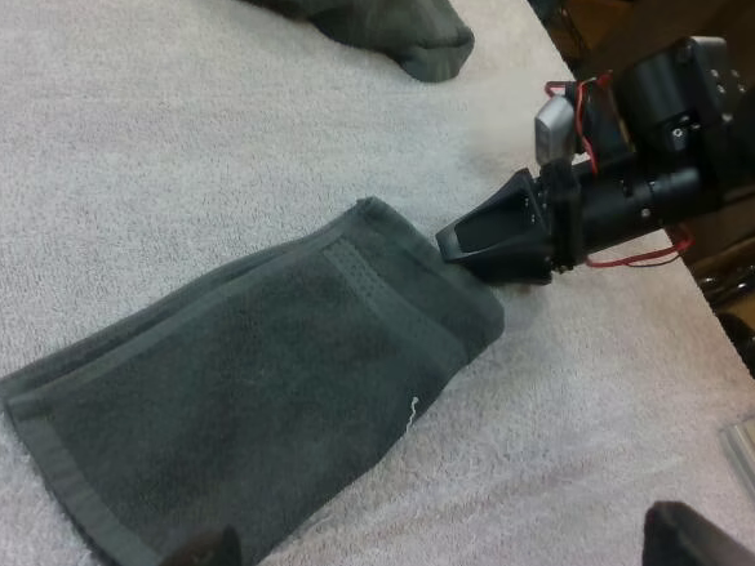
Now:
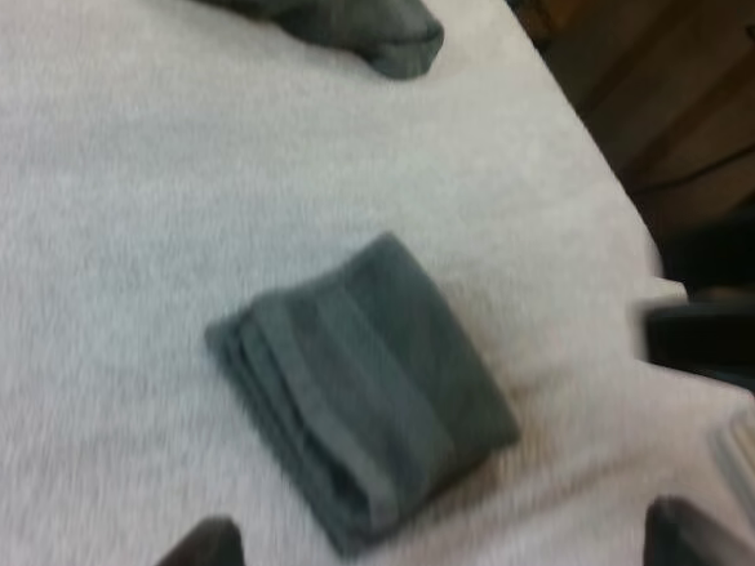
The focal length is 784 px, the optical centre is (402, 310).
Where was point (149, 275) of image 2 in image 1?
[186, 248]
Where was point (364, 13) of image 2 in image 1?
[396, 14]
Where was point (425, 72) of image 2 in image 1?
[454, 76]
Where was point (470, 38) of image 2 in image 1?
[498, 43]
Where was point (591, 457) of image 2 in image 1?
[603, 443]
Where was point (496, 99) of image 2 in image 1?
[521, 102]
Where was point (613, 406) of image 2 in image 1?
[626, 397]
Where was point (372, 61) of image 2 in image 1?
[403, 63]
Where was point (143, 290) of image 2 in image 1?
[181, 261]
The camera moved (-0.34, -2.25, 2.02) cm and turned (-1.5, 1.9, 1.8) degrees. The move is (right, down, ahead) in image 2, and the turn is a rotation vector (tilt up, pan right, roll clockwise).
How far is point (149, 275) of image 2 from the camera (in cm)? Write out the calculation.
Same point in image 1: (186, 248)
Lens distortion: small
With the camera's turn undone = (186, 248) rotated by (1.5, -1.9, -1.8) degrees = (155, 234)
Parallax in y = 234 - 275 = -41 px
Pixels from centre = 234 - 310 = -76 px
Depth = (focal length * move down - pixels from centre * move ahead) / parallax = (784 * (-2.25) - (-76) * 2.02) / (-41) = (-1764 - (-153.52)) / (-41) = -1610.48 / (-41) = 39.3 cm
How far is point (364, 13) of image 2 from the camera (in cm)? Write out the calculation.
Same point in image 1: (396, 14)
Lens distortion: small
With the camera's turn undone = (396, 14) rotated by (1.5, -1.9, -1.8) degrees = (360, -9)
Parallax in y = -9 - 13 = -22 px
Pixels from centre = -9 - 310 = -319 px
Depth = (focal length * move down - pixels from centre * move ahead) / parallax = (784 * (-2.25) - (-319) * 2.02) / (-22) = (-1764 - (-644.38)) / (-22) = -1119.62 / (-22) = 50.9 cm
